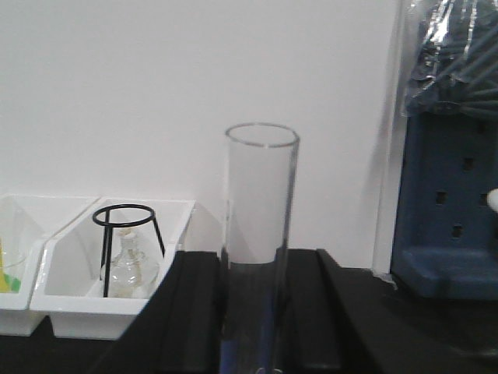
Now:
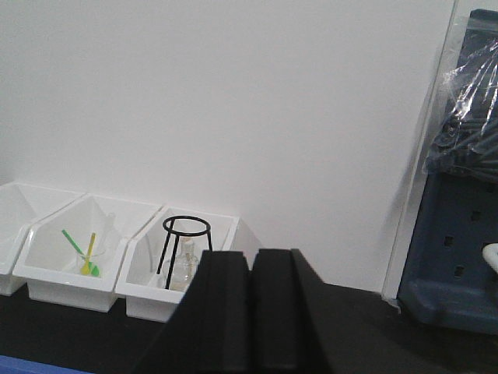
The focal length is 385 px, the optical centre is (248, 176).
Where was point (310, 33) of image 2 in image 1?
out of view
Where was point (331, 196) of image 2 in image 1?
[299, 163]
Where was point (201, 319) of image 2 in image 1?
on the gripper
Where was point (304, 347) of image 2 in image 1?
on the gripper
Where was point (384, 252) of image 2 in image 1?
[369, 221]
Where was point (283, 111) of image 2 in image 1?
[230, 66]
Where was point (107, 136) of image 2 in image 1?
[21, 122]
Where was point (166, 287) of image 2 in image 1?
[105, 295]
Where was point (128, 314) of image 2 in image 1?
[57, 335]
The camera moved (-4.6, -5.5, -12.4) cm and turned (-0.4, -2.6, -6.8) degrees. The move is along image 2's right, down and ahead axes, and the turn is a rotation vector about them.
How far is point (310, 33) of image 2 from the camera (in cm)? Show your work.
In image 1: out of view, so can't triangulate
Depth by eye: about 69.4 cm
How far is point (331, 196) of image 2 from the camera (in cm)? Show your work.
In image 1: (299, 163)
Lens distortion: small
Corrected for the turn = (299, 163) rotated by (0.4, 2.6, 6.8) degrees = (318, 167)
Shift in y = 167 - 196 = -29 px
Pixels from centre = 167 - 176 = -9 px
Depth = (focal length * move down - pixels from centre * move ahead) / shift = (385 * (-5.5) - (-9) * (-12.4)) / (-29) = (-2117.5 - 111.6) / (-29) = -2229.1 / (-29) = 76.9 cm
